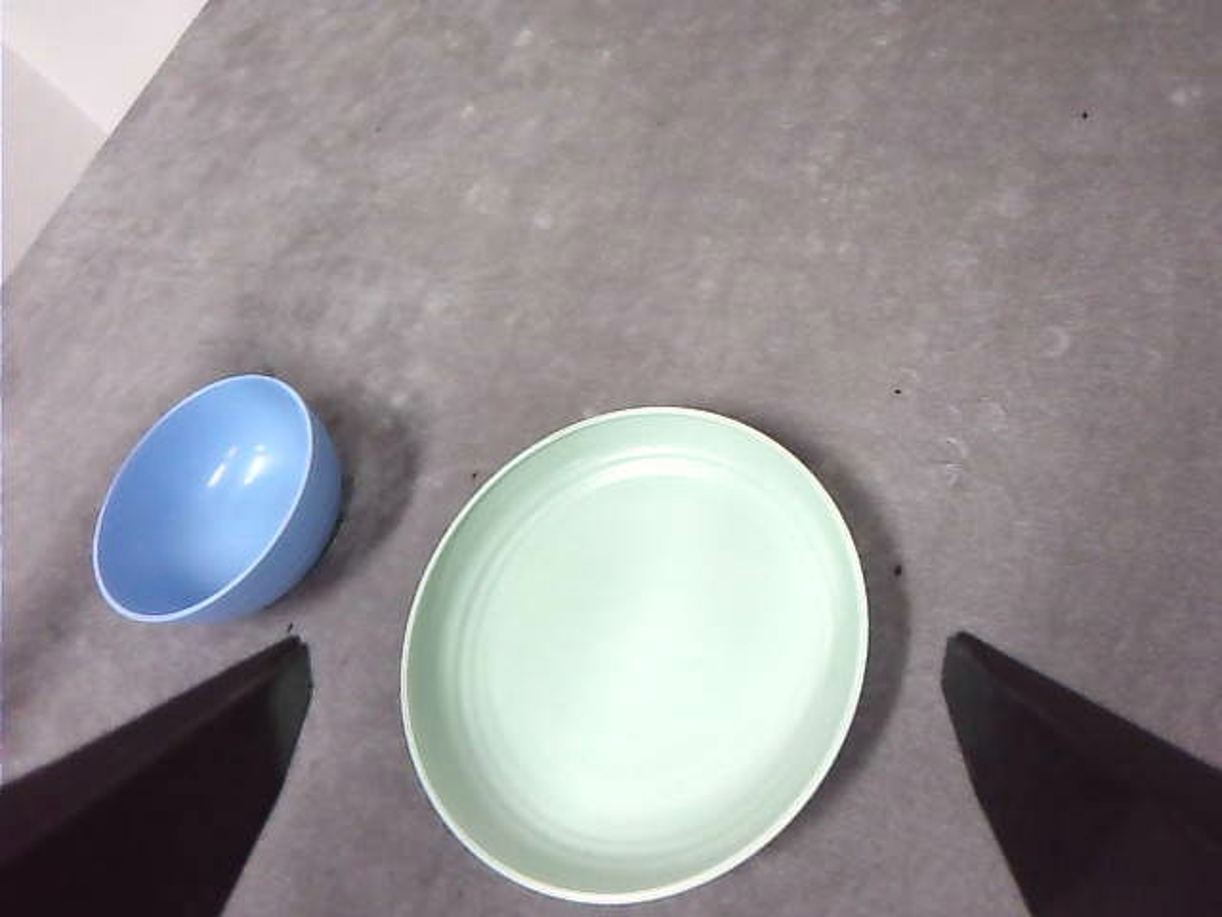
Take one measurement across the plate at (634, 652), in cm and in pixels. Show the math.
Real size: about 19.0 cm
Edges: (431, 554), (838, 757)
Size in pixels = sqrt((838 - 431)^2 + (757 - 554)^2) = 455 px
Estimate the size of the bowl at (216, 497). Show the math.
Real size: about 13.0 cm
Edges: (106, 599), (322, 426)
Size in pixels = sqrt((322 - 106)^2 + (599 - 426)^2) = 277 px
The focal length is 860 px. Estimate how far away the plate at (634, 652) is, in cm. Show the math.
Depth = focal length * real size / size in pixels = 860 * 19.0 / 455 = 35.9 cm
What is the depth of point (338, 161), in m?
0.621
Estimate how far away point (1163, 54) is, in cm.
40.1
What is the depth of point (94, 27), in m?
0.758
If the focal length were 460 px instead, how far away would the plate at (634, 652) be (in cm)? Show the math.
Depth = focal length * real size / size in pixels = 460 * 19.0 / 455 = 19.2 cm
